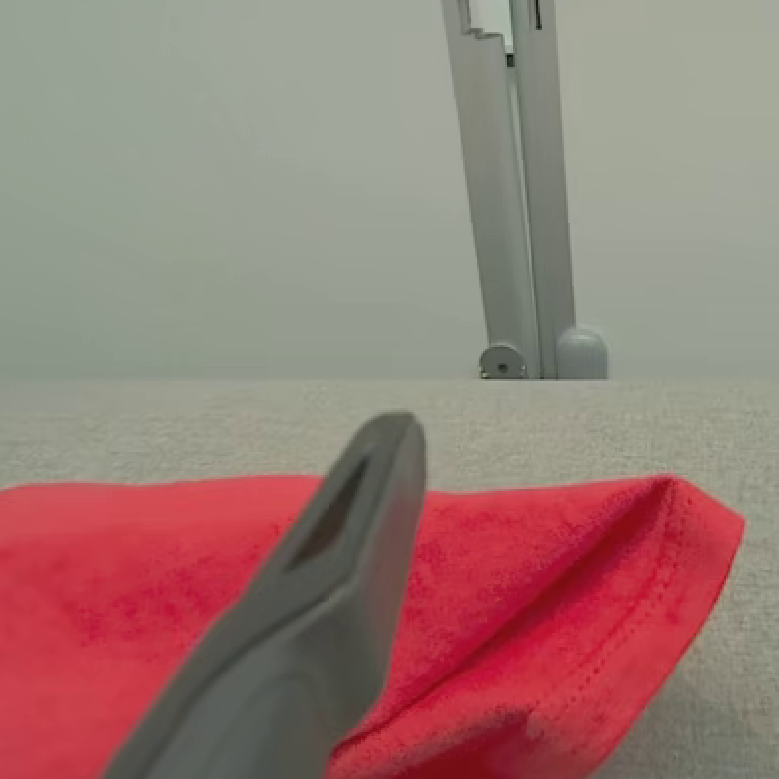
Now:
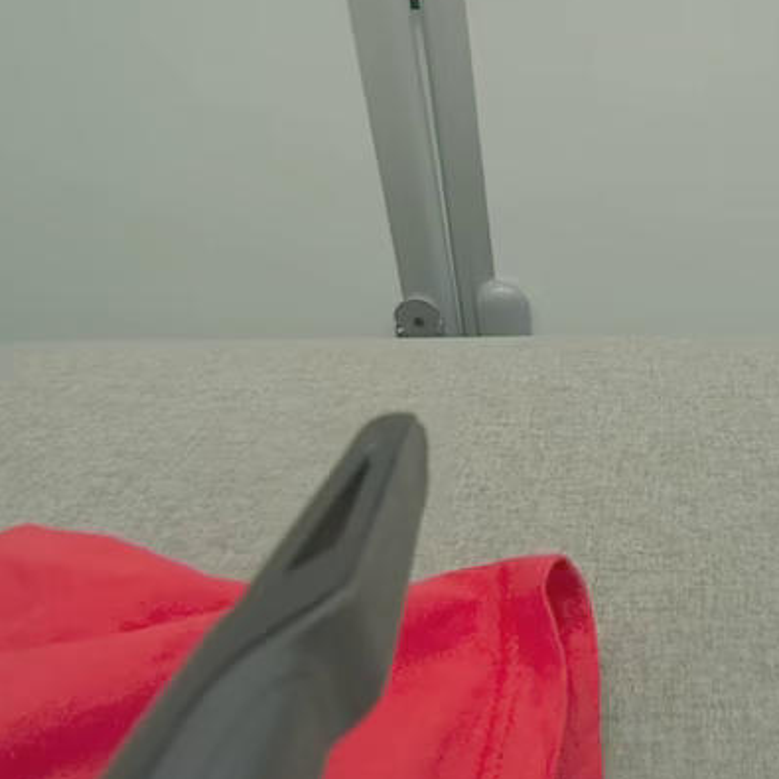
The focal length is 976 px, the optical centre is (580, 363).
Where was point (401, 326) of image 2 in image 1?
[486, 370]
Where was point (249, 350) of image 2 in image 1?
[381, 387]
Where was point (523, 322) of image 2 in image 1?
[601, 367]
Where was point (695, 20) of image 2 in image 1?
[773, 87]
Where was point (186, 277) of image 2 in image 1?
[284, 322]
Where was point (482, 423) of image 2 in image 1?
[607, 455]
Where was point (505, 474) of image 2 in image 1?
hidden
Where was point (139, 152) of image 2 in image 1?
[247, 205]
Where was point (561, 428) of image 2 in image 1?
[680, 461]
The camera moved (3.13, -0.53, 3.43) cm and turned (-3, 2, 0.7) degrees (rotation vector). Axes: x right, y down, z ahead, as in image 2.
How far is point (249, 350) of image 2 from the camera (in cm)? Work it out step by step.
In image 1: (381, 387)
Lens distortion: small
Corrected for the turn = (381, 387) rotated by (3, -2, -0.7) degrees = (345, 339)
Disparity in x = 345 - 249 = 96 px
Pixels from centre = 345 - 580 = -235 px
Depth = (focal length * move right - pixels from centre * move ahead) / disparity = (976 * 3.13 - (-235) * 3.43) / 96 = (3054.88 - (-806.05)) / 96 = 3860.93 / 96 = 40.2 cm
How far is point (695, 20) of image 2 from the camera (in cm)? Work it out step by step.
In image 1: (773, 87)
Lens distortion: small
Corrected for the turn = (773, 87) rotated by (3, -2, -0.7) degrees = (737, 31)
Disparity in x = 737 - 695 = 42 px
Pixels from centre = 737 - 580 = 157 px
Depth = (focal length * move right - pixels from centre * move ahead) / disparity = (976 * 3.13 - 157 * 3.43) / 42 = (3054.88 - 538.51) / 42 = 2516.37 / 42 = 59.9 cm
